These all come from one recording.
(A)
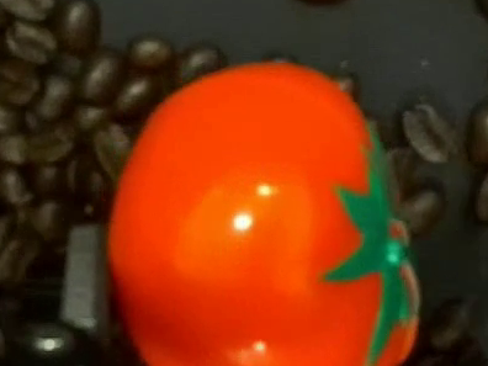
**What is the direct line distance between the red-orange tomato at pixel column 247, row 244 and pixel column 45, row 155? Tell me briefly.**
Roughly 5.6 centimeters.

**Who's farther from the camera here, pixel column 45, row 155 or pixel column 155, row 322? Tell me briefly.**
Pixel column 45, row 155 is more distant.

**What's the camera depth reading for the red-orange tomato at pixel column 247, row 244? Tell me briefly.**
The red-orange tomato at pixel column 247, row 244 sits about 13.3 centimeters away.

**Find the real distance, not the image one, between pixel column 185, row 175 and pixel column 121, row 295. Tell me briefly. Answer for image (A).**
I'd say 2.4 centimeters.

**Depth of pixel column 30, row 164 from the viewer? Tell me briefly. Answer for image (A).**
17.4 centimeters, roughly.

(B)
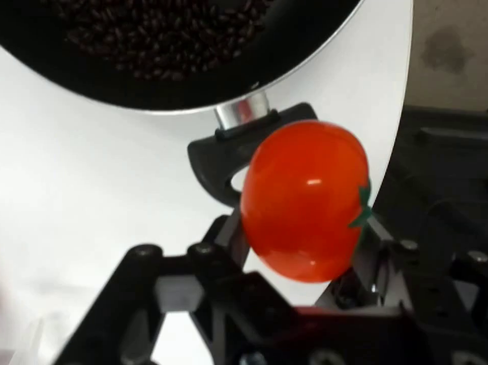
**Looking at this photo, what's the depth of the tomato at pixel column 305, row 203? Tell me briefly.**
It's 13.5 centimeters away.

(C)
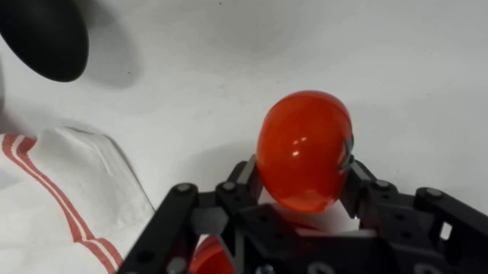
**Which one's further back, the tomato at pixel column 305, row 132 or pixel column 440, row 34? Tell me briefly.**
pixel column 440, row 34

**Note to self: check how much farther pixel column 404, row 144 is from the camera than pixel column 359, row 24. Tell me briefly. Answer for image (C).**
3.7 centimeters, approximately.

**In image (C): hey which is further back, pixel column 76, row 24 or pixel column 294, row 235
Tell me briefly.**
Pixel column 76, row 24 is further.

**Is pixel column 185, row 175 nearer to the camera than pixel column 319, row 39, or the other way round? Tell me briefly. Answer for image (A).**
Pixel column 185, row 175 is nearer the lens.

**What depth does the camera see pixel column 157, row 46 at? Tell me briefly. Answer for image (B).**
29.3 centimeters, roughly.

